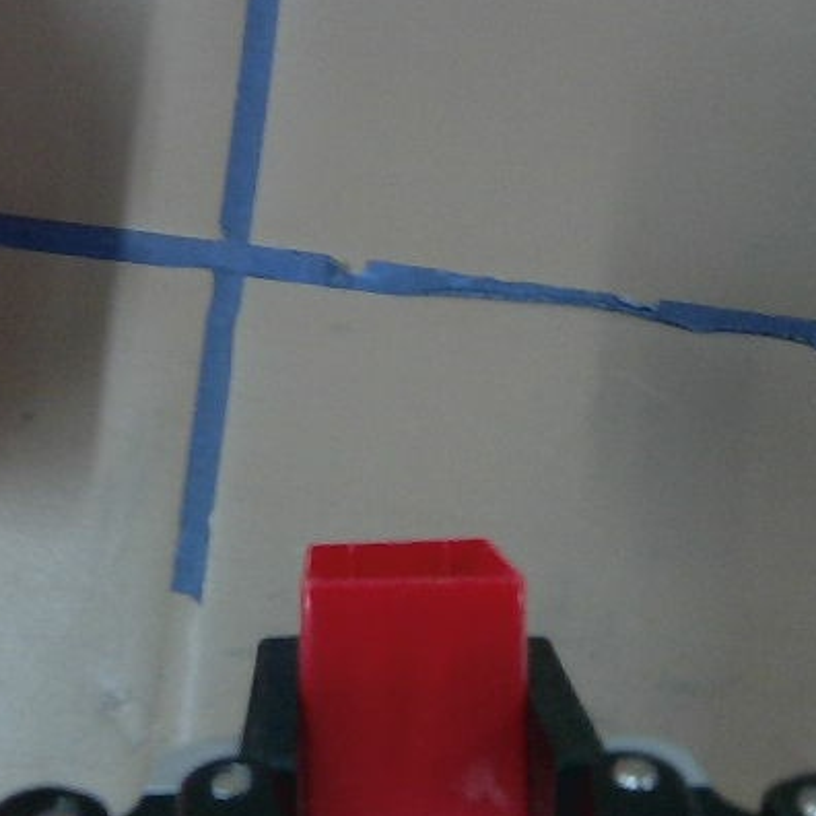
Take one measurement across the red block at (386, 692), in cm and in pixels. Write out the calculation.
Real size: about 3.2 cm
Endpoints: (299, 692), (526, 692)
Size in the image = 526 - 299 = 227 px
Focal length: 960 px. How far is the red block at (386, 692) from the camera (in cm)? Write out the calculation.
Depth = focal length * real size / size in the image = 960 * 3.2 / 227 = 13.5 cm
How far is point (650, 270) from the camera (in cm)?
29.2
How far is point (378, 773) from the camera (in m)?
0.132
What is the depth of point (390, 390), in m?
0.293
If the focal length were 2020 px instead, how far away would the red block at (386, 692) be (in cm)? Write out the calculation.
Depth = focal length * real size / size in the image = 2020 * 3.2 / 227 = 28.5 cm
